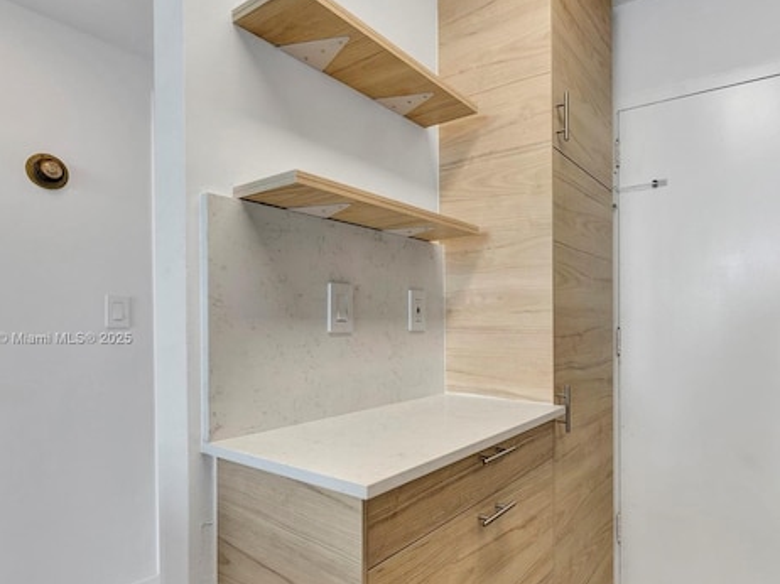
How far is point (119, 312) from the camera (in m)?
1.98
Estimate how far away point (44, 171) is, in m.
1.77
